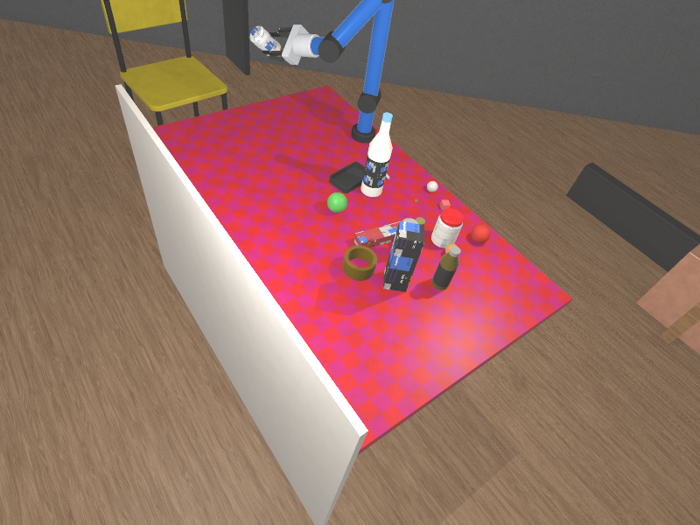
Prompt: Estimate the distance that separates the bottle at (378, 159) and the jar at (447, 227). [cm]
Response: 32

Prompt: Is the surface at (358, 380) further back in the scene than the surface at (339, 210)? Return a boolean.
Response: False

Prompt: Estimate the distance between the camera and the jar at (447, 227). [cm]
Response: 142

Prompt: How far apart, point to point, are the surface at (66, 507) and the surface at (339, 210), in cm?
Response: 136

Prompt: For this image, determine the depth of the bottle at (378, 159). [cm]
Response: 149

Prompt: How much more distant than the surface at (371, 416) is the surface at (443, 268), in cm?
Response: 22

